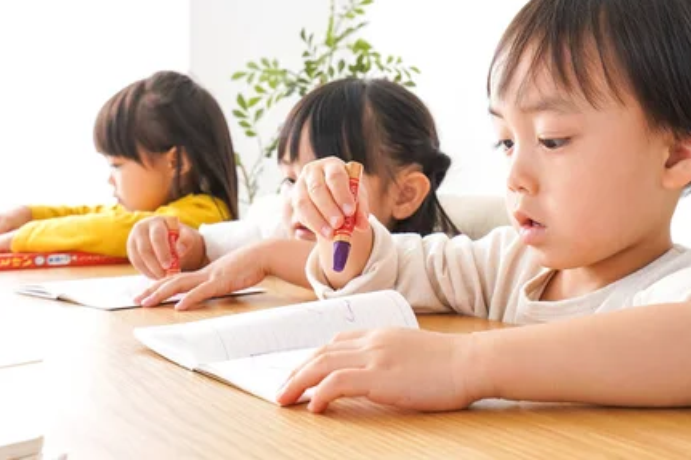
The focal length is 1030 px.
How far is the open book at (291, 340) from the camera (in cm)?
83.9
